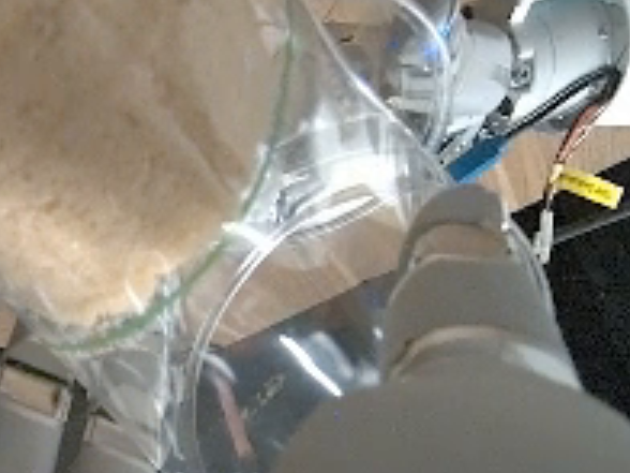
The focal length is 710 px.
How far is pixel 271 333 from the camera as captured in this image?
11.7 cm

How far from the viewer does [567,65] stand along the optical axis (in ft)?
1.21

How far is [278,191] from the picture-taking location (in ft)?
0.36

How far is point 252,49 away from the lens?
0.328 feet
